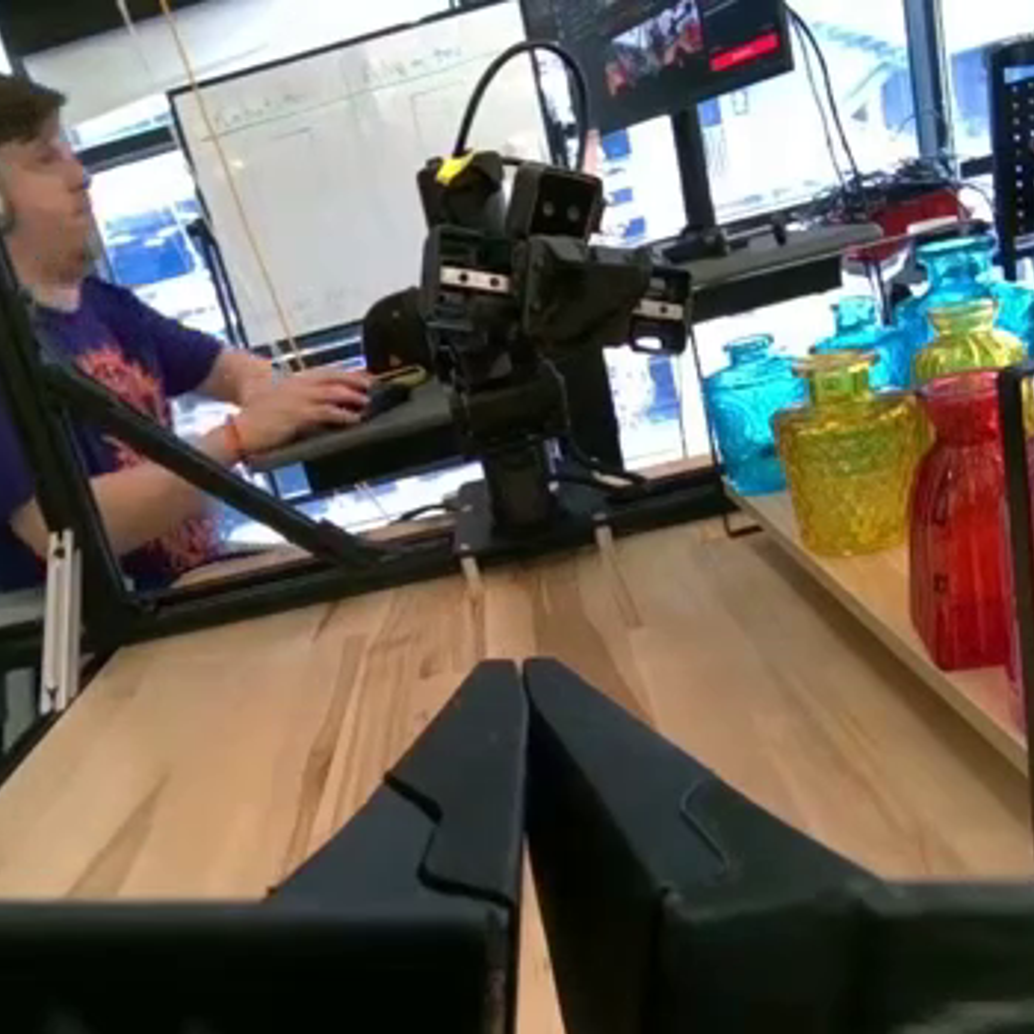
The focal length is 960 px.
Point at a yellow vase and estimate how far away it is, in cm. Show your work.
Position in the image: (849, 432)
Edge pixels: (849, 355), (849, 553)
Size in the image = 553 − 355 = 198 px
True size ≈ 10.4 cm
Distance from the camera = focal length × true size ÷ size in the image = 960 × 10.4 ÷ 198 = 50.4 cm
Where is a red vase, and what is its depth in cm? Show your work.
Position in the image: (961, 580)
Edge pixels: (947, 377), (965, 669)
Size in the image = √((965 − 947)² + (669 − 377)²) = 293 px
True size ≈ 11.6 cm
Distance from the camera = focal length × true size ÷ size in the image = 960 × 11.6 ÷ 293 = 38.0 cm
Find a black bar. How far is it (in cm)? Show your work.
Position in the image: (75, 388)
Edge pixels: (46, 375), (364, 563)
Size in the image = √((364 − 46)² + (563 − 375)²) = 369 px
True size ≈ 28.9 cm
Distance from the camera = focal length × true size ÷ size in the image = 960 × 28.9 ÷ 369 = 75.2 cm
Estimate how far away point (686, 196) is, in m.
1.435
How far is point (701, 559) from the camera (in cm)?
66.9
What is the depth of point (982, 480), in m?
0.360
